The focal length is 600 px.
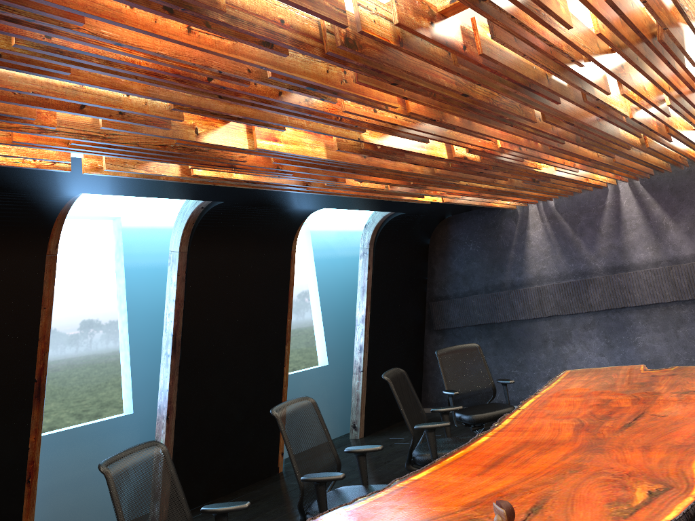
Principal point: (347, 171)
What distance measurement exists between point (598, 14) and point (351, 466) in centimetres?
617

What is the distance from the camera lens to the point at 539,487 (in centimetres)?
288

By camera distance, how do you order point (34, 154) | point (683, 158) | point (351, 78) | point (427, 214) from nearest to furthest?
point (351, 78)
point (34, 154)
point (683, 158)
point (427, 214)

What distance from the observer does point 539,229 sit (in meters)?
8.87

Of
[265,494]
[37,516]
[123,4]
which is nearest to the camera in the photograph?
[123,4]

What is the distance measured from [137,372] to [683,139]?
6.36m

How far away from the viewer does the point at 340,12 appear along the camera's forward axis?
245 centimetres

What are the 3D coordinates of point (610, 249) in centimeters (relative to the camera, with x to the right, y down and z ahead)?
(363, 108, 822)

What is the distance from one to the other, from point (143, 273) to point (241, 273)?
1279 mm

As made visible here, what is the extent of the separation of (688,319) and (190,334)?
6123mm

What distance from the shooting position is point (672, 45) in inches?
133

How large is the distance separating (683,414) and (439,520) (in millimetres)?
2113

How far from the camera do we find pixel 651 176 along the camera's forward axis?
7.97 m

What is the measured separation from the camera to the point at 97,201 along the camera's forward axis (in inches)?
274

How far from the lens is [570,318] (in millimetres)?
8474

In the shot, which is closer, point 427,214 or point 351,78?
point 351,78

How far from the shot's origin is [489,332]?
9.22 m

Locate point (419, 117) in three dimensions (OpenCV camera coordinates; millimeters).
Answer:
(466, -353, 3872)

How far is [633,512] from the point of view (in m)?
2.41

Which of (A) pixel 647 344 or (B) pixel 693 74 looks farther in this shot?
(A) pixel 647 344

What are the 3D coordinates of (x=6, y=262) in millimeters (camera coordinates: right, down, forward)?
(-2808, 755, 4901)

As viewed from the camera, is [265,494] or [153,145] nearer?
[153,145]

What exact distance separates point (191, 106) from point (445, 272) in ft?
24.3
